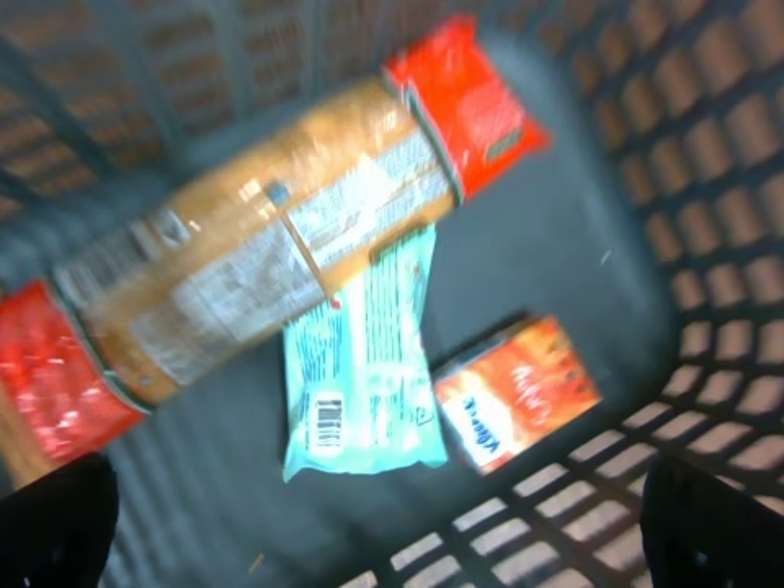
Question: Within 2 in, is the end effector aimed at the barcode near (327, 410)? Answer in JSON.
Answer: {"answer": false}

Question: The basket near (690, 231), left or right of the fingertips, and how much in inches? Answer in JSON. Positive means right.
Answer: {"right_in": 6.5}

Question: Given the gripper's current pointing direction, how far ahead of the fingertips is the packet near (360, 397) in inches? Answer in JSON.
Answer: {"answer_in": 5.4}

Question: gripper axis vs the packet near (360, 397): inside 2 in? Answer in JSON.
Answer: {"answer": false}

